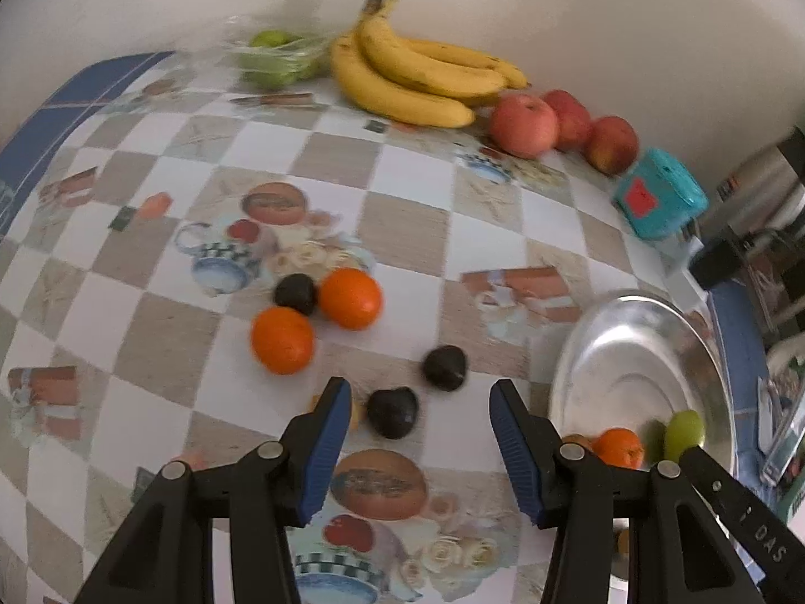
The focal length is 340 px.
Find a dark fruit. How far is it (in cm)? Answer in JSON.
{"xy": [390, 409], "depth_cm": 16.4}
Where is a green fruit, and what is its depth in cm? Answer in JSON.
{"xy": [684, 432], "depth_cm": 17.8}
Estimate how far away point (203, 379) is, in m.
0.162
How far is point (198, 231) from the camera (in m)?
0.203
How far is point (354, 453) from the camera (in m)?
0.167
